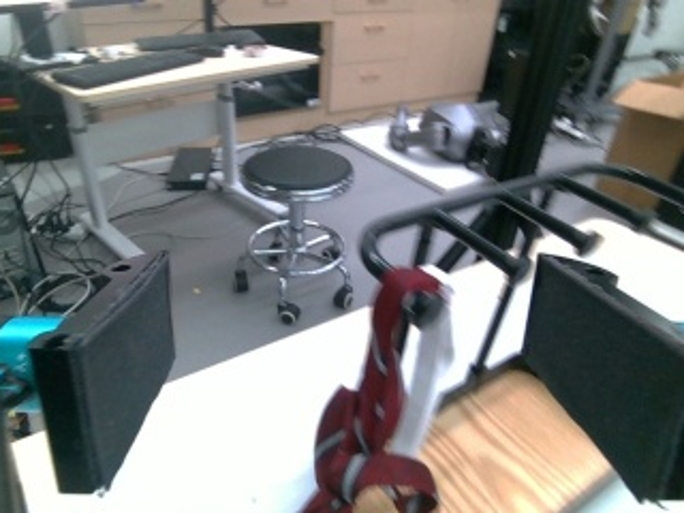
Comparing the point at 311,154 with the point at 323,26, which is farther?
the point at 323,26

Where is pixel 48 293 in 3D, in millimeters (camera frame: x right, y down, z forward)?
(-909, 116, 1360)

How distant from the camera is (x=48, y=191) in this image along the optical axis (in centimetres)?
199.8

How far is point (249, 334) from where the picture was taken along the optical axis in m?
1.329

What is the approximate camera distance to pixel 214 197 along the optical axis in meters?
2.027

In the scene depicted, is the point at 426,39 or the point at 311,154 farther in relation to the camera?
the point at 426,39

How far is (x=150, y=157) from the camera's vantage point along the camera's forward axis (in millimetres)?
2352

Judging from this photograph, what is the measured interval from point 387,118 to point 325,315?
1.988m

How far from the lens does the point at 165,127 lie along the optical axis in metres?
1.684

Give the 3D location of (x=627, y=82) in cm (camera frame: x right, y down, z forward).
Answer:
(208.5, -128.0, 356.5)

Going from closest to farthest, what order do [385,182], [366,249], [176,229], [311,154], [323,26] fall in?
[366,249]
[311,154]
[176,229]
[385,182]
[323,26]

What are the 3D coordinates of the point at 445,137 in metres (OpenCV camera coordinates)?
(0.502, -0.581, 2.317)

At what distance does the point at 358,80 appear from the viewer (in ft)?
9.201

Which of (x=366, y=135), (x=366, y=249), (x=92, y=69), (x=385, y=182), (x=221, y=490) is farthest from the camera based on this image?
(x=366, y=135)

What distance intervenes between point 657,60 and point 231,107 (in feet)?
10.647

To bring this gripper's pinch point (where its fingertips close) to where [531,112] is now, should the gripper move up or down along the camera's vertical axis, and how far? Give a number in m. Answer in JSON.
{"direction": "up", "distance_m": 0.395}

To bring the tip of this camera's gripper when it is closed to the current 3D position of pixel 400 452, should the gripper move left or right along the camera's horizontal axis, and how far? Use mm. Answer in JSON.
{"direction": "right", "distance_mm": 26}

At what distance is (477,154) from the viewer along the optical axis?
231.9 cm

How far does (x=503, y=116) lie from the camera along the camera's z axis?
312.3 cm

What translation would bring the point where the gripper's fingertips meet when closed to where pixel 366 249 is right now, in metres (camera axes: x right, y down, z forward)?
(0.009, -0.010, 0.071)

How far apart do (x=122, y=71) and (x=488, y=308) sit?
1.131 meters

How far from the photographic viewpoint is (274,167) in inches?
50.41

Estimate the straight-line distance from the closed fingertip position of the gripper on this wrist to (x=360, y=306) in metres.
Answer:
1.342

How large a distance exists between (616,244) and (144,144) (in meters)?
1.544

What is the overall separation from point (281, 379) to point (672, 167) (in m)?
2.046

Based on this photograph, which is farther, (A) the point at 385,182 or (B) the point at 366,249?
(A) the point at 385,182

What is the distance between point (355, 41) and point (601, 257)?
244.5 cm
